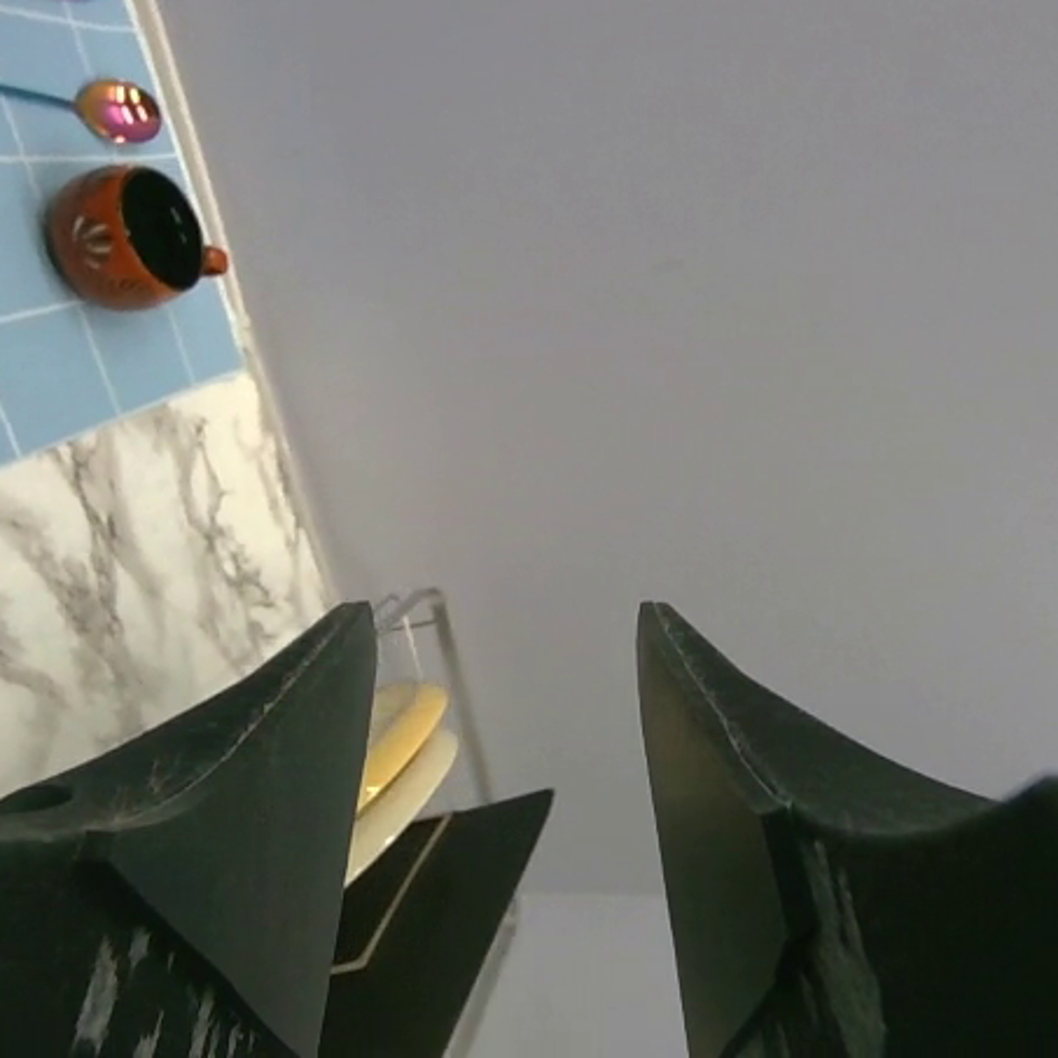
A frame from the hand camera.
Operator: Image-space vertical direction needed to move the cream-yellow plate near (407,713) onto the mug near (122,227): up or down?
Robot: up
Operator: Left or right: which way does the mug near (122,227) travel to reach the cream-yellow plate near (407,713) in this shot?
Robot: right
Operator: Is the mug near (122,227) wider than 60 millimetres across?
Robot: yes
